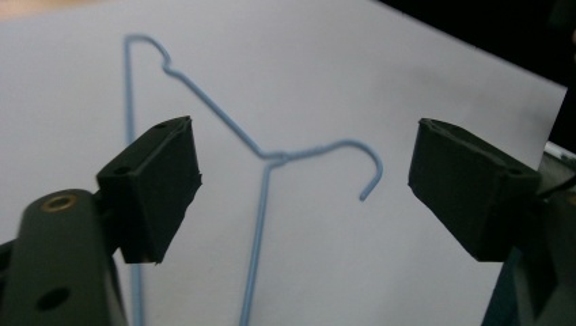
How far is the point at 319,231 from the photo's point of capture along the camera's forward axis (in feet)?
0.693

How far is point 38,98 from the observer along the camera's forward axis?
0.248 meters

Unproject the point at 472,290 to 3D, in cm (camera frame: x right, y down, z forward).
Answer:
(12.7, 8.8, 20.2)

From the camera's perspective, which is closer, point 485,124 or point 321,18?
point 485,124

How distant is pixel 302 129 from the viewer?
0.900 ft

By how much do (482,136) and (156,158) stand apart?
0.339 meters

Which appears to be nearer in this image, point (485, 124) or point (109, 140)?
point (109, 140)

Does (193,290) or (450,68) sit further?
(450,68)

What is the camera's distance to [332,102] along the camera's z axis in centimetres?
30.6

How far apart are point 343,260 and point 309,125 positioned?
0.425ft

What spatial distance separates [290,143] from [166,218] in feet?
0.602

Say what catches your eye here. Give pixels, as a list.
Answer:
- blue wire hanger (272, 156)

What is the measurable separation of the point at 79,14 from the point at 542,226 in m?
0.444

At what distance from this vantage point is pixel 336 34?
40.0cm

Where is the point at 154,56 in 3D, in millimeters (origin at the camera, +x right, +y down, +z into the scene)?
(-142, -113, 310)

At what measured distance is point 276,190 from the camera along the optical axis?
228 mm

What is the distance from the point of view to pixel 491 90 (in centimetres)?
37.8

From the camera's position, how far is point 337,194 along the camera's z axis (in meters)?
0.235
